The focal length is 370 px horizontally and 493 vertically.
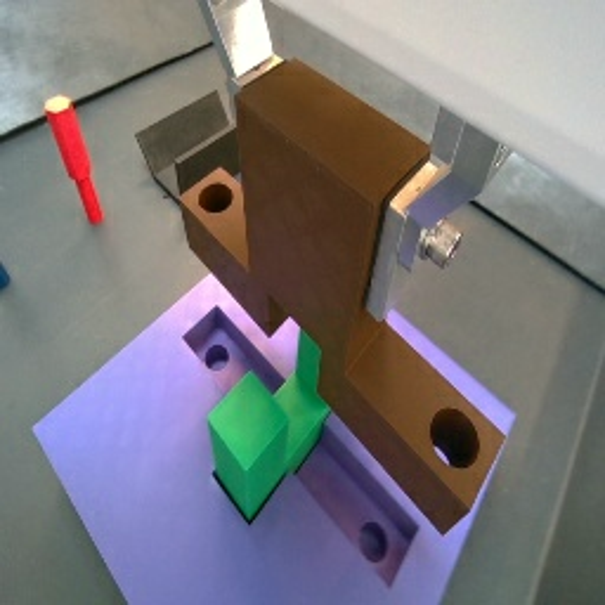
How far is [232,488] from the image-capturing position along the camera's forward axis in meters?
0.21

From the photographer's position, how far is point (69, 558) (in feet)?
0.80

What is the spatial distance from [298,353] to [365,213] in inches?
5.14

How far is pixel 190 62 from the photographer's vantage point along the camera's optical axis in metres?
0.59

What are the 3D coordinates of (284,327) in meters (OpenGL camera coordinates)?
(-0.008, -0.013, -0.284)

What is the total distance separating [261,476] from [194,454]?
5.8 cm

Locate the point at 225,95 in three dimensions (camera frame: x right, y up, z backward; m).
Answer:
(-0.104, 0.235, -0.550)

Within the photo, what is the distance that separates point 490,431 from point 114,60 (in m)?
0.59

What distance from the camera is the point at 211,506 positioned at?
0.22 m

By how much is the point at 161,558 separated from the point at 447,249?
0.623 feet

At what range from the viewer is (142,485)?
0.22 metres

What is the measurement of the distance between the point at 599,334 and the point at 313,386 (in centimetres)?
32.6

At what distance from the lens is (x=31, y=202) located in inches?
16.16

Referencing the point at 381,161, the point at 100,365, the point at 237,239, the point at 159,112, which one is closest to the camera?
the point at 381,161

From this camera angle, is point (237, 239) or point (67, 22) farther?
point (67, 22)

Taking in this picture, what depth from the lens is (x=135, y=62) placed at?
0.55 m

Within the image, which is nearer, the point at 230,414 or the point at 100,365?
the point at 230,414

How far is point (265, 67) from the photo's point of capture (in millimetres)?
145

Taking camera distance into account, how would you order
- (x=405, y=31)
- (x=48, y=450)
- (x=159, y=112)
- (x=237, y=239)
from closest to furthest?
(x=405, y=31) < (x=237, y=239) < (x=48, y=450) < (x=159, y=112)

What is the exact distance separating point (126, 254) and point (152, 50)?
1.030 ft

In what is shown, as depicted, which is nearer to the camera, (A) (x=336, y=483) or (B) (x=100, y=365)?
(A) (x=336, y=483)

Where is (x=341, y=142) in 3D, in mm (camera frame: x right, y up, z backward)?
(15, 40, -121)

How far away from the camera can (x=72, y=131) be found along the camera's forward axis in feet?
1.11
